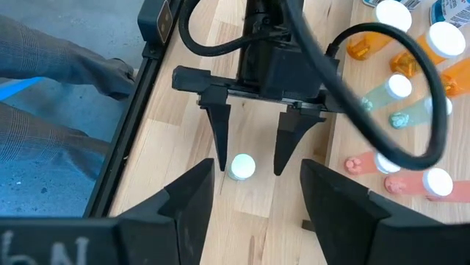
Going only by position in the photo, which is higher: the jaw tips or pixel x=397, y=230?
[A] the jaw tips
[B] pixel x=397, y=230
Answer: [A]
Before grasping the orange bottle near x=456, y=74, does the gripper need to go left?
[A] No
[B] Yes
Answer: [A]
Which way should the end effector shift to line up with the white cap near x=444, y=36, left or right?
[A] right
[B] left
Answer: [A]
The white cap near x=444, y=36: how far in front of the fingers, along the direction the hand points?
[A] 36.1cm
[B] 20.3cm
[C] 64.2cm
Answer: [B]
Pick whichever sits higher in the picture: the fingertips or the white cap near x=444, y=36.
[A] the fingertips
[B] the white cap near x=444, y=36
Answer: [B]
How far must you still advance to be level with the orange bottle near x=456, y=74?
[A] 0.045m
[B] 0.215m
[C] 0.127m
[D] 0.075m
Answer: [B]
